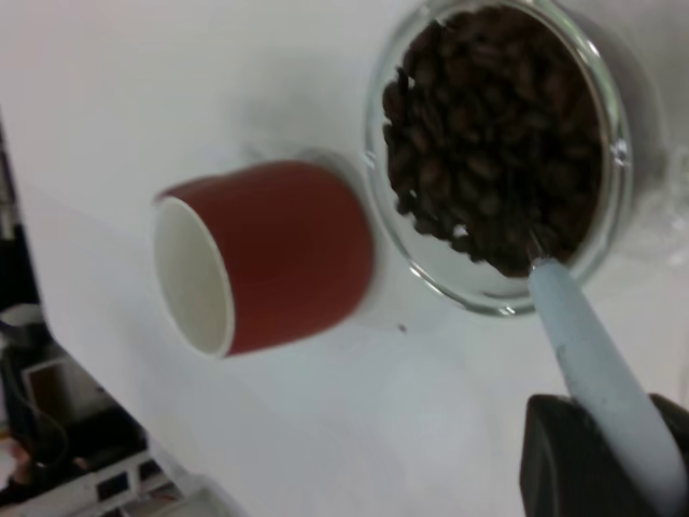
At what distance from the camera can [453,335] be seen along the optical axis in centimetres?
31.2

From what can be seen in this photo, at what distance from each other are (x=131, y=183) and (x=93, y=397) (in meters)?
2.851

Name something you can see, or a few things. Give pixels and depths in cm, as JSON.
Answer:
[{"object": "beans", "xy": [495, 129], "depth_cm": 18.8}]

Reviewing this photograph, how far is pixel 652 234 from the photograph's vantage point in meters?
0.227

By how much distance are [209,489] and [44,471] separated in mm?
1911

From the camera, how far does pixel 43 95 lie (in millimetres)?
661

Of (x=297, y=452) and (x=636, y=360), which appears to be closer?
(x=636, y=360)

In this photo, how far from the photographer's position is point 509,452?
0.305 m

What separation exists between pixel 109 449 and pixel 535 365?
3179 millimetres

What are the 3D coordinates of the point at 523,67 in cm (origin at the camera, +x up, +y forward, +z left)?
(5.3, 17.8, -5.0)

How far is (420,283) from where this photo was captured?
32.0cm

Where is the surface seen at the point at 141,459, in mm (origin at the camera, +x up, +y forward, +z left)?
(-499, 1693, 508)

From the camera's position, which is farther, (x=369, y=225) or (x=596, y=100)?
(x=369, y=225)

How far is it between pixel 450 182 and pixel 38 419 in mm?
3203

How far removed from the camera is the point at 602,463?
0.097 metres

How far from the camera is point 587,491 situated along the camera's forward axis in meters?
0.090

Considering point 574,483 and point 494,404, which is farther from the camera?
point 494,404

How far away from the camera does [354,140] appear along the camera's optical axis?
0.329 meters
